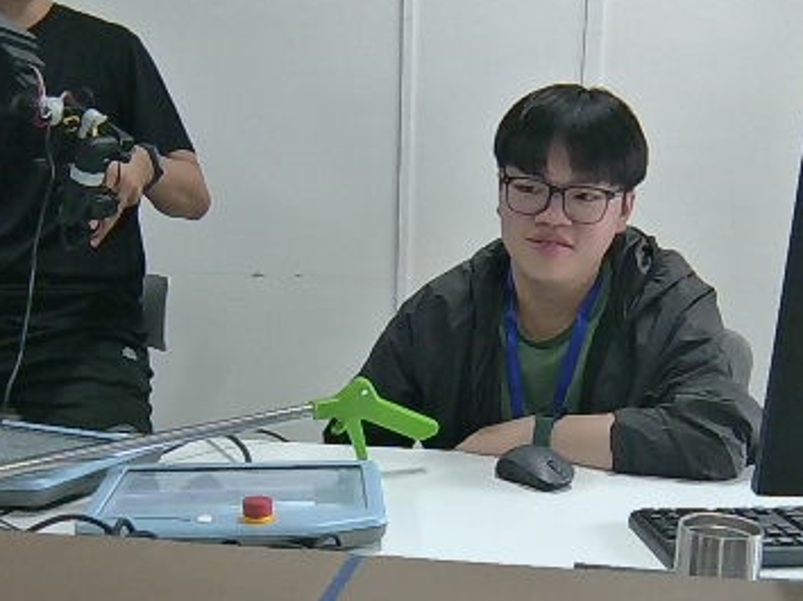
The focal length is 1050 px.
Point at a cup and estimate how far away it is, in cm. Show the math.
Pixel: (722, 545)
Endpoints: (678, 541), (761, 548)
Size in pixels = √((761 − 678)² + (548 − 541)²) = 83 px
Real size ≈ 5.5 cm
Distance from the camera = focal length × real size / size in pixels = 1050 × 5.5 / 83 = 69.6 cm
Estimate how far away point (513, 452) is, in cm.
127.0
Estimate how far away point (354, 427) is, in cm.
123.3
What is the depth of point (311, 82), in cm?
251.7
